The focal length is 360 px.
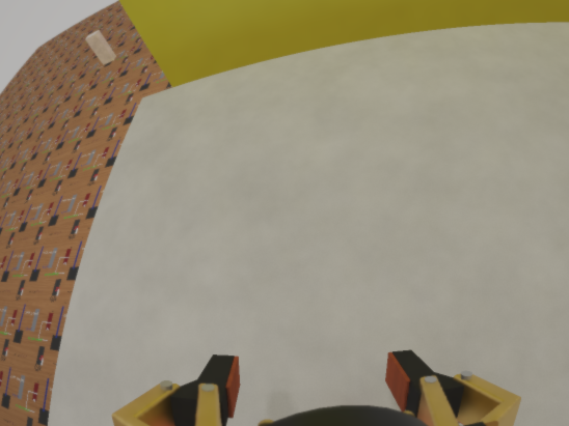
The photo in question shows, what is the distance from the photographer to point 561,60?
274 mm

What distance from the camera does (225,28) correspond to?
1.526ft

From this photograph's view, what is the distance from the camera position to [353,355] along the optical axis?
20.2 cm

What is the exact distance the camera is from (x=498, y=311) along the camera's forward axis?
0.609ft

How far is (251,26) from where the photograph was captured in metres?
0.46

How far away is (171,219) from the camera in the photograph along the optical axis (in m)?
0.31

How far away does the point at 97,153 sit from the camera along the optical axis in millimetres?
1735

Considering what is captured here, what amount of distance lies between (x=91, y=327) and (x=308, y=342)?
7.51 inches

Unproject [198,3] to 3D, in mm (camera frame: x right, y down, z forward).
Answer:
(-121, -292, 429)

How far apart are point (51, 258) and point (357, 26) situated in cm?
159.5

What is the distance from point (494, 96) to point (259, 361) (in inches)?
11.61

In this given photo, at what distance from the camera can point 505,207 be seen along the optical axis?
219 mm

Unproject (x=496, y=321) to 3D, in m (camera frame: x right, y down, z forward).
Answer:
(0.128, 0.067, 0.183)

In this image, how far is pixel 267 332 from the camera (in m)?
0.23

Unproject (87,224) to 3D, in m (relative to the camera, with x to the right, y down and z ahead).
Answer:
(-0.887, 0.055, 1.443)

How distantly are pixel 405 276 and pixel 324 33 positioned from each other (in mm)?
393
